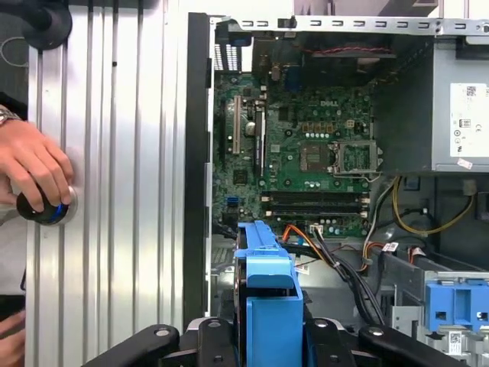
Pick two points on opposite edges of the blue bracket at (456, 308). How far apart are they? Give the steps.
Real span: about 4.1 cm
Endpoints: (456, 284), (456, 325)
Span in the image = 325 - 284 = 41 px
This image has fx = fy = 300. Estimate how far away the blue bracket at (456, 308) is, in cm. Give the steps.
Distance from the camera = focal length * real span / span in the image = 300 * 4.1 / 41 = 30.0 cm
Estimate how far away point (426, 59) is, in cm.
32.9
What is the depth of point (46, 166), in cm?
43.7
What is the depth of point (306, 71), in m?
0.357
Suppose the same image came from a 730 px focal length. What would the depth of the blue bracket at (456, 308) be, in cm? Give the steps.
Distance from the camera = focal length * real span / span in the image = 730 * 4.1 / 41 = 73.0 cm
